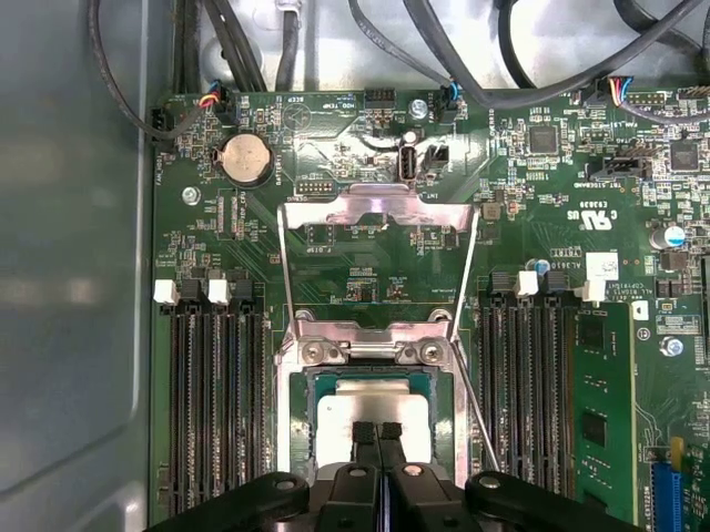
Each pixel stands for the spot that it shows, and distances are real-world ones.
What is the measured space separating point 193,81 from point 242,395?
0.141m

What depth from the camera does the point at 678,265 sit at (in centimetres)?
17.3

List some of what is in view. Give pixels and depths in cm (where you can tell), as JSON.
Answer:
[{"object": "thin wire lever", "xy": [475, 405]}, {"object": "cpu cover", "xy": [377, 204], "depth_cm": 17.6}, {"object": "grey case wall", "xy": [67, 277], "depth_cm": 13.3}]

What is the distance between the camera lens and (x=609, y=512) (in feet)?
0.490

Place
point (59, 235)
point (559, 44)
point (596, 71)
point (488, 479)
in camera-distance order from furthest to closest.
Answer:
point (559, 44)
point (596, 71)
point (59, 235)
point (488, 479)

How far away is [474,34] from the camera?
0.651 ft

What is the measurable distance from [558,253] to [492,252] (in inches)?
1.07

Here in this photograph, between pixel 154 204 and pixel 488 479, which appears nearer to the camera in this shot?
pixel 488 479

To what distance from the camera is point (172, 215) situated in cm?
18.2

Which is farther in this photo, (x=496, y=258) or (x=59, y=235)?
(x=496, y=258)

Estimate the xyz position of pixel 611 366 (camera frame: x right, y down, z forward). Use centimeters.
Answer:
(8.9, 3.3, 15.0)

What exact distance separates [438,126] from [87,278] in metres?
0.143

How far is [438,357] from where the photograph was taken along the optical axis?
170mm

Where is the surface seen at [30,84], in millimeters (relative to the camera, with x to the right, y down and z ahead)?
(-87, -51, 118)

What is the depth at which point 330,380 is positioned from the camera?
17.1cm

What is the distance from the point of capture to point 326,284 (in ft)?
0.589

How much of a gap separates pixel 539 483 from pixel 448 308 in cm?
7.7

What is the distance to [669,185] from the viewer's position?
0.179 meters
